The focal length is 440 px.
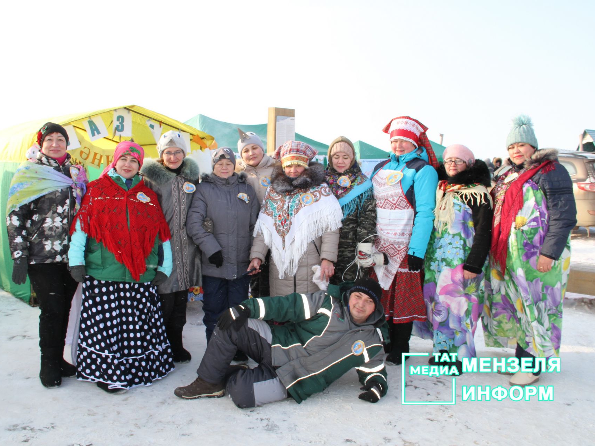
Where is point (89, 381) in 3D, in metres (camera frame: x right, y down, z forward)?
(-1.43, 1.09, 2.97)

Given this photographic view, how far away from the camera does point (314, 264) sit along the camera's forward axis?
324 cm

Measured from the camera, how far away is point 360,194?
338 cm

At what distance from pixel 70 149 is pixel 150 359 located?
3276 mm

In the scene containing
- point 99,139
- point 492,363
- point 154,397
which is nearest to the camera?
point 154,397

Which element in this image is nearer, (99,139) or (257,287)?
(257,287)

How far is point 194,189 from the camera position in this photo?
130 inches

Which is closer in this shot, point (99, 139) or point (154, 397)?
point (154, 397)

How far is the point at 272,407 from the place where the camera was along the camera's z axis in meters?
2.69

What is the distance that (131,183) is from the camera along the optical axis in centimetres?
305

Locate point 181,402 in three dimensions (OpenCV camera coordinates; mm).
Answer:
(-729, 1122, 2715)

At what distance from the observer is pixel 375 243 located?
337cm

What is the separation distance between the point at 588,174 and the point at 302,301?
27.5 ft

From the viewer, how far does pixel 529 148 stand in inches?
122

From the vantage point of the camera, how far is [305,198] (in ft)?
10.6

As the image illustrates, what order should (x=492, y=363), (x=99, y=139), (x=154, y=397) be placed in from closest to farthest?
(x=154, y=397)
(x=492, y=363)
(x=99, y=139)

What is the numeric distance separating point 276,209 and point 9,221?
1788mm

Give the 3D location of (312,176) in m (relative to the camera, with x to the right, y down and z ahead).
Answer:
(0.11, -0.35, 3.27)

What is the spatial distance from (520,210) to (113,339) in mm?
2907

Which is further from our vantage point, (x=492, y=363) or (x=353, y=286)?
(x=492, y=363)

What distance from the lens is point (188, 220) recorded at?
3.24 metres

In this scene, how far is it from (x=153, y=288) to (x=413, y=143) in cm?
222

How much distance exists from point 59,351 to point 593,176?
961cm
